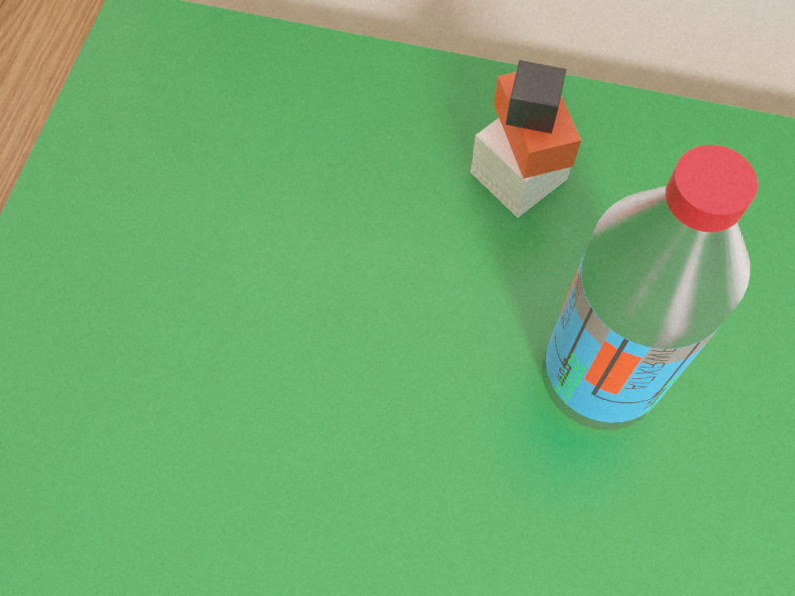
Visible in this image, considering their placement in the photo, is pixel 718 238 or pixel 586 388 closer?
pixel 718 238

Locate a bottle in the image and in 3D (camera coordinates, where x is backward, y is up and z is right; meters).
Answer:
[652,290], at (-0.367, 0.003, 0.103)

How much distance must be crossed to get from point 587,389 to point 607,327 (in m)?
0.072

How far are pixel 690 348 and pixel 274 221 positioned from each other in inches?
10.63

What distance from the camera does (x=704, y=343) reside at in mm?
407

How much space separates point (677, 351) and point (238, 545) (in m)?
0.246

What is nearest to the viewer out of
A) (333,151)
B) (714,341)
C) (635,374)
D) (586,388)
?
(635,374)

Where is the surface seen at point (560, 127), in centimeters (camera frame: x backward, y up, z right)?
(-50.7, 9.5, 9.0)

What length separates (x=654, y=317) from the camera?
373mm

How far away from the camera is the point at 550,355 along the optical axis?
49.3cm

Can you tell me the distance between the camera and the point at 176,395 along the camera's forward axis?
1.689 ft

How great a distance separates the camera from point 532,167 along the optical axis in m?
0.515

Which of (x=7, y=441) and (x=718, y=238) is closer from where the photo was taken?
(x=718, y=238)

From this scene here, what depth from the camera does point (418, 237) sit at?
1.827ft

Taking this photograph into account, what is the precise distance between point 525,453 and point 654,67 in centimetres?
33.7

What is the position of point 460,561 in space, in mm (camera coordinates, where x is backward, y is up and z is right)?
(-477, -138, 33)

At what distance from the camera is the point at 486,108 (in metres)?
0.597

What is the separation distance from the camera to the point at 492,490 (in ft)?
1.615
